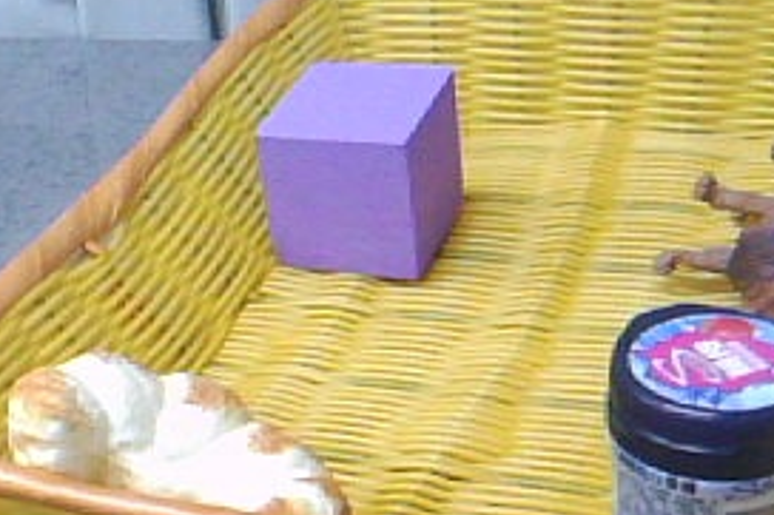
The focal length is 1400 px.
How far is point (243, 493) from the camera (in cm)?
35.9
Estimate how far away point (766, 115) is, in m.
0.596
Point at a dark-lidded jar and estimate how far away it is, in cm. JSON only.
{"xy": [718, 391], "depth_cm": 32.0}
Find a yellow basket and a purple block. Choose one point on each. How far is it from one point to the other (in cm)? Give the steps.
Yellow basket: pixel (616, 83), depth ~ 61.1 cm
Purple block: pixel (362, 140), depth ~ 50.2 cm
Offset in the image plane ~ 13.1 cm
Depth offset = 61.1 - 50.2 = 10.9 cm
Total distance = sqrt(offset in the image plane**2 + depth offset**2) = sqrt(13.1**2 + 10.9**2) = 17.0 cm
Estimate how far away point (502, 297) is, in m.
0.522
